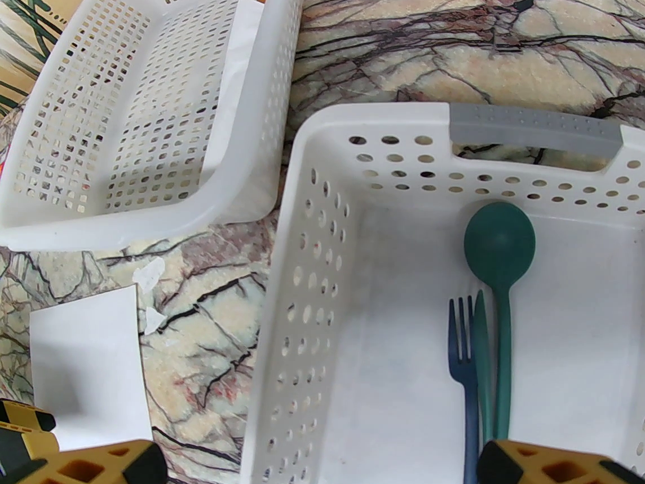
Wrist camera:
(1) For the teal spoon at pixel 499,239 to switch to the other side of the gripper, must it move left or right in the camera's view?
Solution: Left.
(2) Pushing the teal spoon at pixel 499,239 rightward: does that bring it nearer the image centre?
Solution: No.
